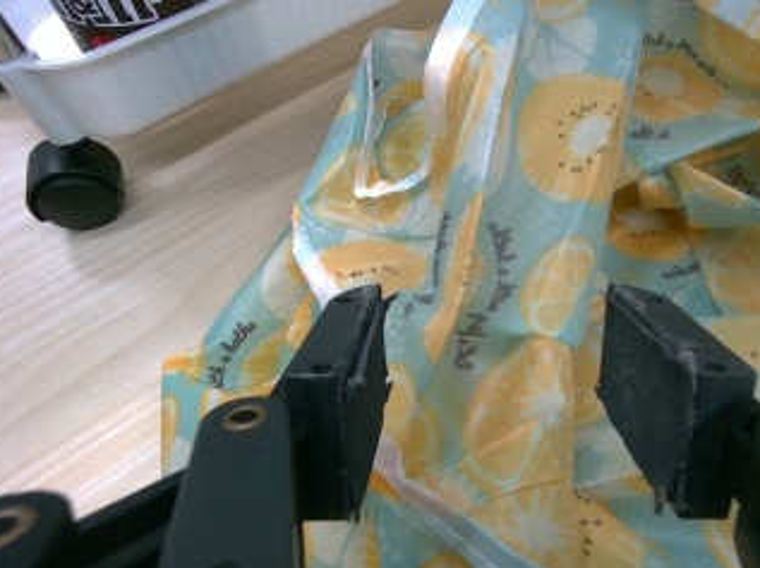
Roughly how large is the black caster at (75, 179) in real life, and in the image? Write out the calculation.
Actual span ≈ 3.8 cm
Edges: (75, 142), (75, 228)
Apparent span = 228 − 142 = 86 px
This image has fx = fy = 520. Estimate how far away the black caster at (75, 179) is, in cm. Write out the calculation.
Distance = focal length × actual span / apparent span = 520 × 3.8 / 86 = 23.0 cm
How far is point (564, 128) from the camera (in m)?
0.158
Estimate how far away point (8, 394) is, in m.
0.193
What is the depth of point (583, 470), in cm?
15.9
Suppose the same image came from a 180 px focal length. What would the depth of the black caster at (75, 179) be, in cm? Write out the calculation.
Distance = focal length × actual span / apparent span = 180 × 3.8 / 86 = 8.0 cm
